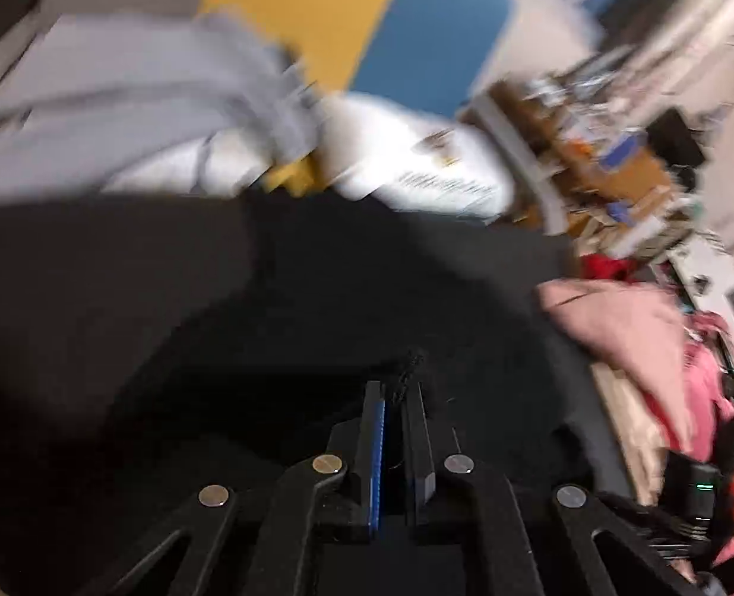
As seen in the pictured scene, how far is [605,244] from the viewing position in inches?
74.16

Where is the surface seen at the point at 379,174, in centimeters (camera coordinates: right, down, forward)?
(2.2, -22.7, 64.6)

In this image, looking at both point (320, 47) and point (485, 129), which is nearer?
point (320, 47)

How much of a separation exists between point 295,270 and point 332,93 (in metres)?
0.571

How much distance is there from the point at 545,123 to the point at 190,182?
3.928 feet

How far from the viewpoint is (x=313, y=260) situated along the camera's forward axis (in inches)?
13.24

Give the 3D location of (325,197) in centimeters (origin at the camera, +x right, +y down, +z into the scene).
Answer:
(-4.6, -10.9, 38.7)

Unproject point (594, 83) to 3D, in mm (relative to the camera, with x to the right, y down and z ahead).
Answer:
(981, -942, 1163)

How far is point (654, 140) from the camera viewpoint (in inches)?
66.28

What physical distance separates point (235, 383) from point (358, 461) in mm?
197

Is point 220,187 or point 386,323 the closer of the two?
point 386,323

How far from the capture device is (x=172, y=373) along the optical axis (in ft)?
0.765

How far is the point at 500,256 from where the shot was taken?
49.3 cm

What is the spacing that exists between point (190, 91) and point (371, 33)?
45.8 cm

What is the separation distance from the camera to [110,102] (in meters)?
0.360

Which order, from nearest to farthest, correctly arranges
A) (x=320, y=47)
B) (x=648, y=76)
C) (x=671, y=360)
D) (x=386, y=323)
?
1. (x=386, y=323)
2. (x=671, y=360)
3. (x=320, y=47)
4. (x=648, y=76)

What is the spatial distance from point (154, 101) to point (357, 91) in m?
0.519

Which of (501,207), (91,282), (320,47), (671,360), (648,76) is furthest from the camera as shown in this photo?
(648,76)

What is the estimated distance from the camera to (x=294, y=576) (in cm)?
4.6

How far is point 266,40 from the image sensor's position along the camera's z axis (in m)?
0.539

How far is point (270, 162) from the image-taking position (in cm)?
59.8

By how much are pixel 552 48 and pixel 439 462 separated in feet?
5.282

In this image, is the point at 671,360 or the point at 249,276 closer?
the point at 249,276
